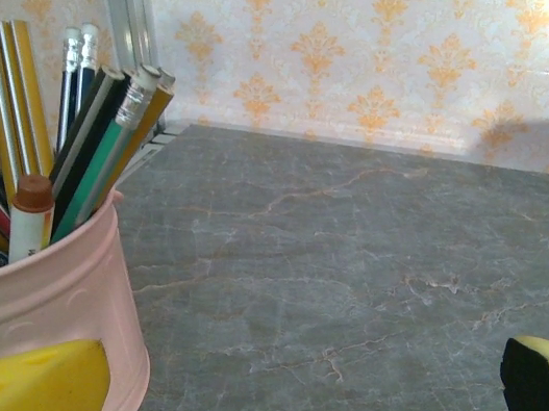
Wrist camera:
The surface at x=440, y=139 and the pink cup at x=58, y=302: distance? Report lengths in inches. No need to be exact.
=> roughly 17 inches
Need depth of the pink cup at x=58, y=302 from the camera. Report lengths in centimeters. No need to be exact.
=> roughly 15 centimeters
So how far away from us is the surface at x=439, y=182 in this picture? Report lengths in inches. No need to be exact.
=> roughly 16 inches
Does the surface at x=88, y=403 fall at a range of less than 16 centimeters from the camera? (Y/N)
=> Y
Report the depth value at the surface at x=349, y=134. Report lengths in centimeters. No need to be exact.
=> roughly 49 centimeters
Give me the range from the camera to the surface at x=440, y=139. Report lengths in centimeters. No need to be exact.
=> roughly 47 centimeters
